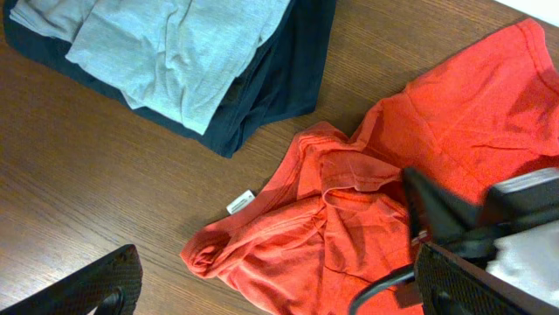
How far and in which direction is the small white tag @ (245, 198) from the gripper's fingertips? Give it as x, y, z in cm using camera axes x right, y up, z backward. -> -3.8, -1.0, -21.9
